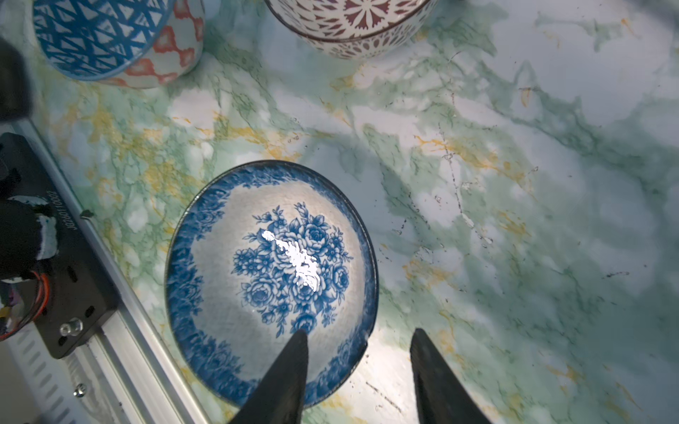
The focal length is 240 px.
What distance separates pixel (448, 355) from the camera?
The camera is 15.8 centimeters from pixel (448, 355).
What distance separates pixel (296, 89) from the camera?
The camera is 18.7 centimeters from pixel (296, 89).
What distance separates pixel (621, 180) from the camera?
The camera is 15.0 centimeters from pixel (621, 180).
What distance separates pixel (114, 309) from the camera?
The camera is 19.6 centimeters from pixel (114, 309).
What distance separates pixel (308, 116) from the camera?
The camera is 18.4 centimeters from pixel (308, 116).
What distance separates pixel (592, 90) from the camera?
The camera is 15.5 centimeters from pixel (592, 90).
